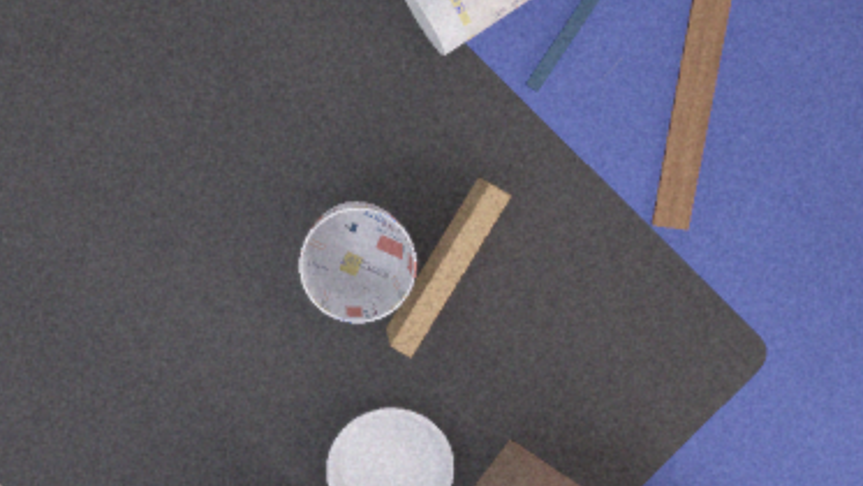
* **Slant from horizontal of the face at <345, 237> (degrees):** 0
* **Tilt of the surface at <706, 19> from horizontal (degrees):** 0
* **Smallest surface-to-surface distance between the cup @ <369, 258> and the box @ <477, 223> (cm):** 1.0
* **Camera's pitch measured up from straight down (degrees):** 11
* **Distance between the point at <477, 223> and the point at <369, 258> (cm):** 7.4
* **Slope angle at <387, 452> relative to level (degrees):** 0
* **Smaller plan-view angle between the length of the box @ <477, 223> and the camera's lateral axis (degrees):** 59
